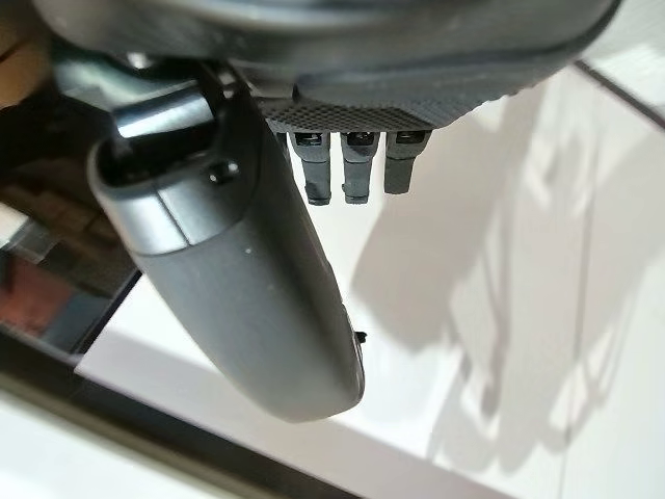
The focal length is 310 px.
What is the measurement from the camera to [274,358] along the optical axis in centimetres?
7.4

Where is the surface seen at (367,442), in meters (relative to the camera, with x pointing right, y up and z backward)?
(0.032, -0.161, -0.278)

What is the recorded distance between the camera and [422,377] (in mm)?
322

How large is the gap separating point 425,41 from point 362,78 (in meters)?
0.011

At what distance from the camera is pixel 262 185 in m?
0.058

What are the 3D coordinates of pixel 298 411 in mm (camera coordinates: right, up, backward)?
(-9, -44, -92)

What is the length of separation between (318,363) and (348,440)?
0.766 feet

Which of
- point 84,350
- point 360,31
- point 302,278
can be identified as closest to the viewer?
point 360,31

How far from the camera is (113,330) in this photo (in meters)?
0.255

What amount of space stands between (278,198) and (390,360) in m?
0.289

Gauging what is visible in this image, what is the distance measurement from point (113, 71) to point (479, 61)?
5.7 centimetres

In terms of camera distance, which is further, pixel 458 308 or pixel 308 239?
pixel 458 308

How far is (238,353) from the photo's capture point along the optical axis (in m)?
0.072

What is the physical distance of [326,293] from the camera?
0.256 feet

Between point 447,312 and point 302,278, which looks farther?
point 447,312

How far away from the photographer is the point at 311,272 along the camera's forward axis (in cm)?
7.1

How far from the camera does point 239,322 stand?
66mm

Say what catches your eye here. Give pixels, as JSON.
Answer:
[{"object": "glossy pale floor", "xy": [541, 259]}]
